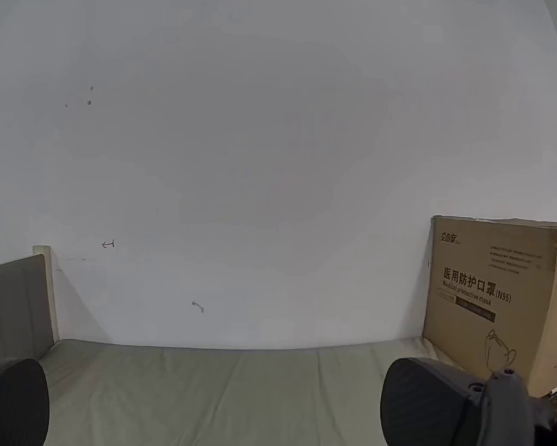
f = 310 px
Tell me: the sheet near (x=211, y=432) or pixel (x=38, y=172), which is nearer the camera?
The sheet near (x=211, y=432)
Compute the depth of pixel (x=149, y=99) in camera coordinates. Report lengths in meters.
~0.990 m
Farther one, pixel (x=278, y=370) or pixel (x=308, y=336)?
Pixel (x=308, y=336)
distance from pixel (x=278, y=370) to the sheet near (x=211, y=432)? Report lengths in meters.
~0.361 m
